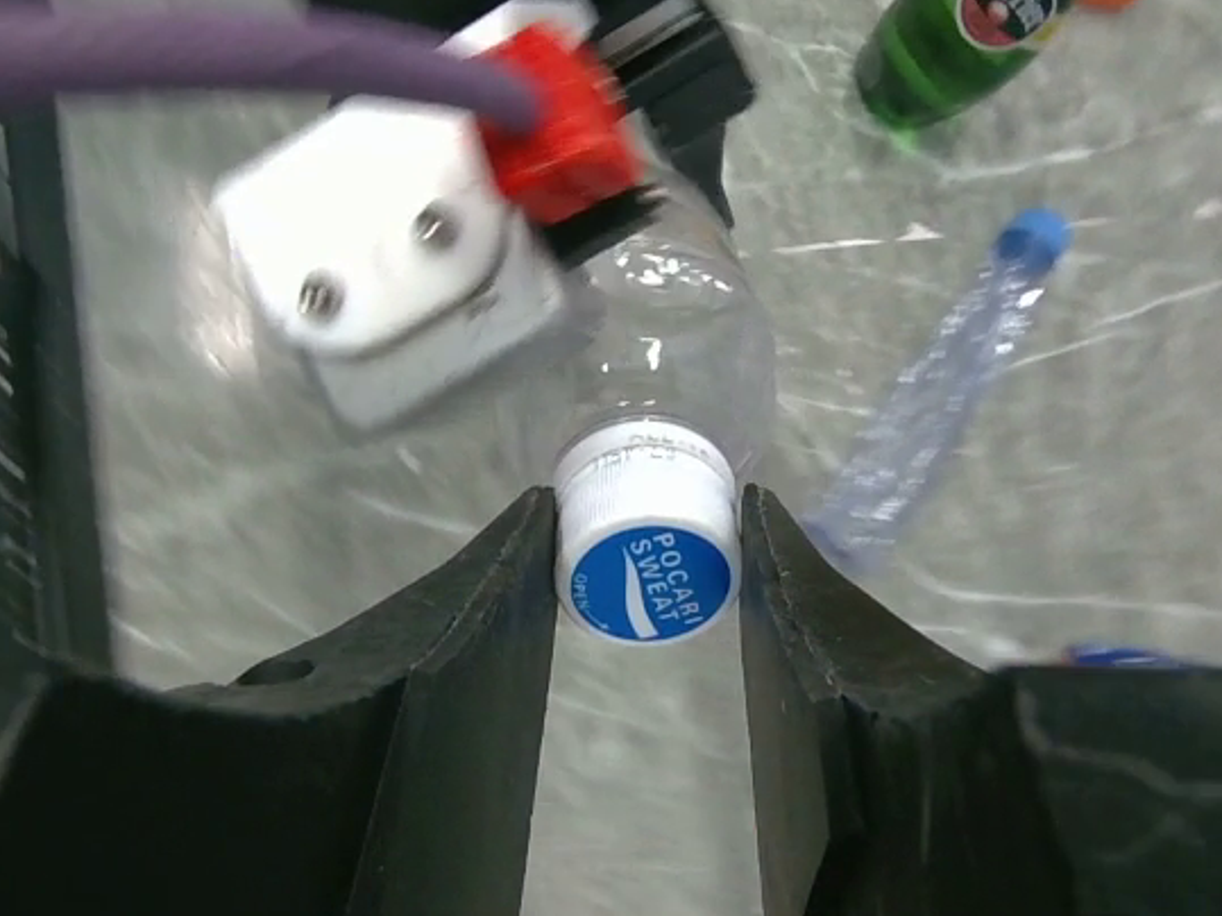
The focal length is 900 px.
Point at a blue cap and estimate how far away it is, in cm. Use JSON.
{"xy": [1037, 234], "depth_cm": 47.5}
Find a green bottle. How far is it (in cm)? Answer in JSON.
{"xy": [976, 17], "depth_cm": 38.6}
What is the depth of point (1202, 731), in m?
0.032
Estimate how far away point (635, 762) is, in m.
0.443
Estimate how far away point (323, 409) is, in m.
0.419
